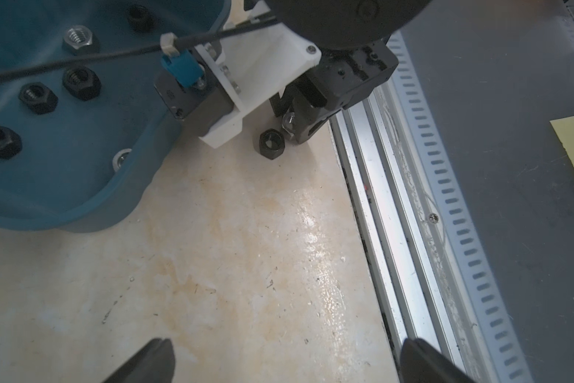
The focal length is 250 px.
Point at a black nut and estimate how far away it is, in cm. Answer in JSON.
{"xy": [80, 80], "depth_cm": 22.0}
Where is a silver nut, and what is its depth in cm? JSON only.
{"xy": [80, 43], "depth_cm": 22.5}
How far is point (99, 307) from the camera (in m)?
0.182
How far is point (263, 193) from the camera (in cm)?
23.2
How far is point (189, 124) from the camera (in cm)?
14.3
